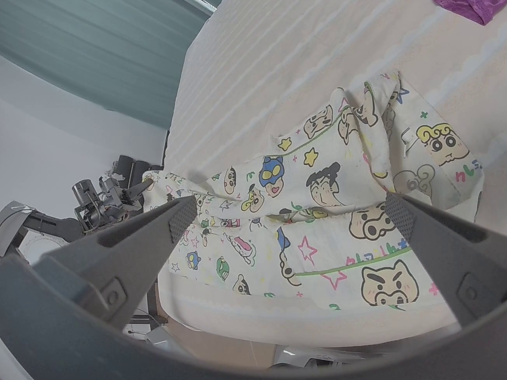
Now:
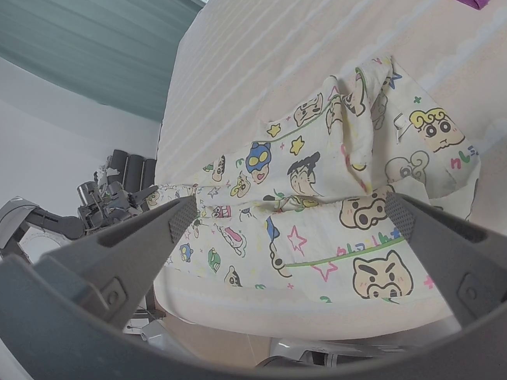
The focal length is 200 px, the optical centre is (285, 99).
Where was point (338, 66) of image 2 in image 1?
[346, 80]
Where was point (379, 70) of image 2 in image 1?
[386, 85]
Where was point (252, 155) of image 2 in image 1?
[265, 169]
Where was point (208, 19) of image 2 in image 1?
[215, 29]
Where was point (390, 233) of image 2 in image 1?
[397, 244]
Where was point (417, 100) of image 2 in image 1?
[423, 115]
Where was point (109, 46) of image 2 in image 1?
[117, 53]
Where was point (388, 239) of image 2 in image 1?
[395, 249]
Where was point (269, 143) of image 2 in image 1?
[281, 157]
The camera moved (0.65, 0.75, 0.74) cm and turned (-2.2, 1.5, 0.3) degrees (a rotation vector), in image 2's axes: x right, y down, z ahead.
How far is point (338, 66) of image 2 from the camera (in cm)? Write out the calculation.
Match in image 1: (346, 80)
Lens distortion: small
Without the rotation = (346, 80) rotated by (2.2, -1.5, -0.3) degrees = (340, 72)
Parallax in y = 72 - 66 = 6 px, too small to triangulate
Estimated depth ≈ 25.8 cm
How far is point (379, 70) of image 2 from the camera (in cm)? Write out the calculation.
Match in image 1: (386, 85)
Lens distortion: too large to triangulate
Estimated depth ≈ 18.3 cm
